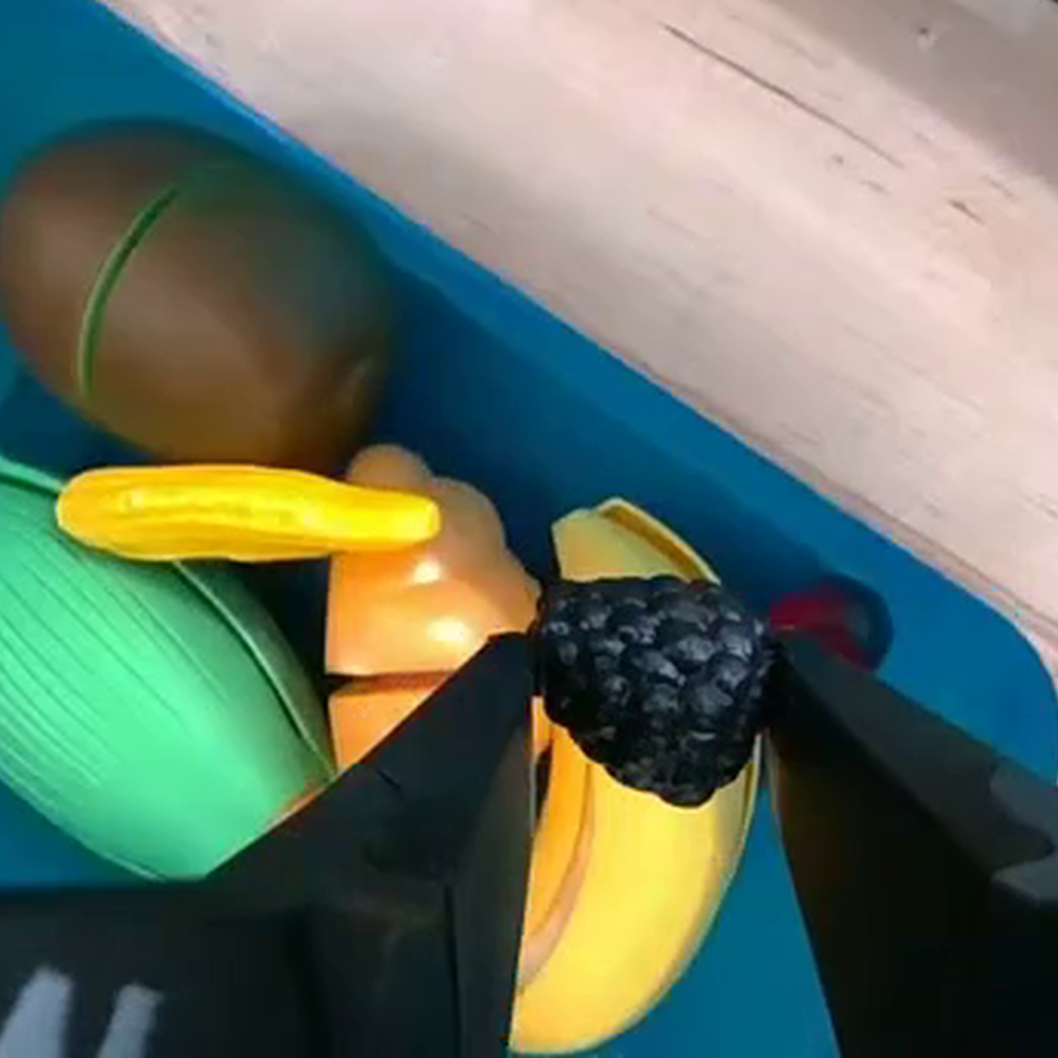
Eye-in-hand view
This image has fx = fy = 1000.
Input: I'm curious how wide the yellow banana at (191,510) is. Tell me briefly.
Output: Approximately 0.014 m.
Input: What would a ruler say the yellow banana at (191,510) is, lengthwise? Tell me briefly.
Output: It's about 0.061 m long.
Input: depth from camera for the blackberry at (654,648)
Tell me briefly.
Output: It's about 0.099 m away.
